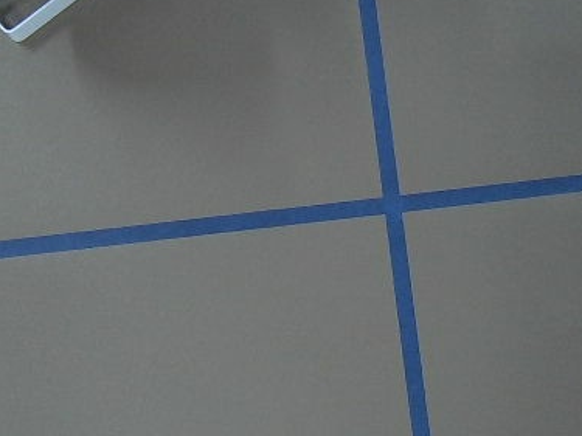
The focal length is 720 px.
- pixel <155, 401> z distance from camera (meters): 0.41
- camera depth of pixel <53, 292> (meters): 0.42
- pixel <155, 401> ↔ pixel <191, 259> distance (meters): 0.08
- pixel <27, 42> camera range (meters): 0.43
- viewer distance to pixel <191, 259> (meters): 0.42
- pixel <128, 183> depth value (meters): 0.42
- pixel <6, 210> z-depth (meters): 0.42
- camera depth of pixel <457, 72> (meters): 0.43
